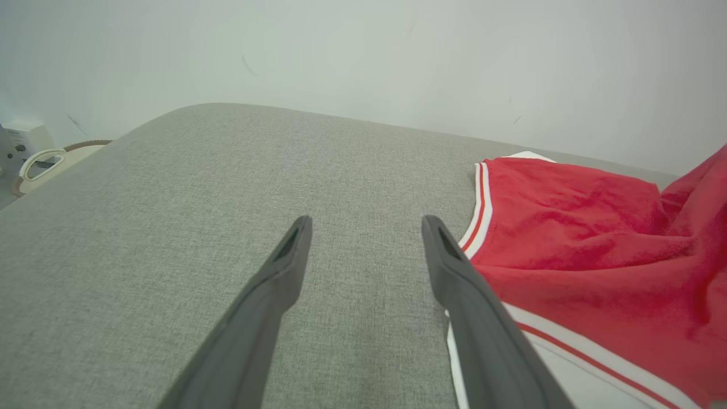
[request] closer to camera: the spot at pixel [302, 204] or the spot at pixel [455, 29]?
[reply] the spot at pixel [302, 204]
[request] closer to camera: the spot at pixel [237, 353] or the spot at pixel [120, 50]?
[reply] the spot at pixel [237, 353]
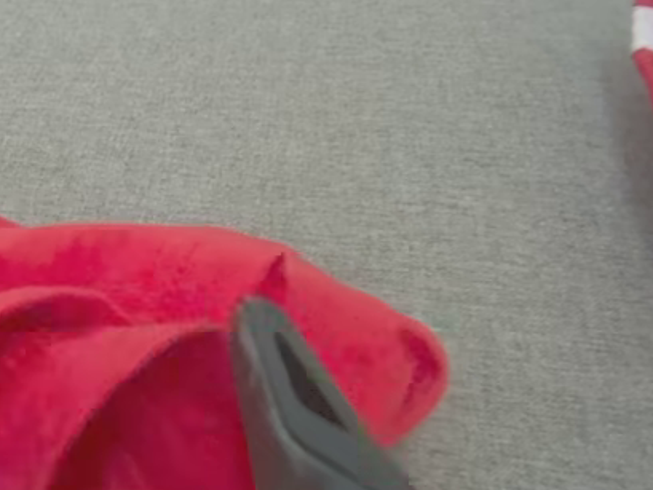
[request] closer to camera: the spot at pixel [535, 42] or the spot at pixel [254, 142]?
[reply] the spot at pixel [254, 142]
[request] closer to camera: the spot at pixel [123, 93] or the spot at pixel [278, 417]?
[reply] the spot at pixel [278, 417]
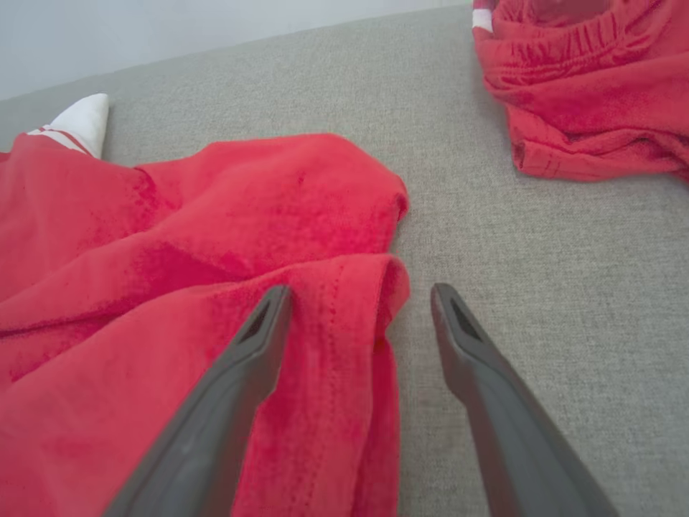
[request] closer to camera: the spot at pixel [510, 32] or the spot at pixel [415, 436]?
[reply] the spot at pixel [415, 436]
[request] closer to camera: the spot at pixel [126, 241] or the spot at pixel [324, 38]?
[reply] the spot at pixel [126, 241]
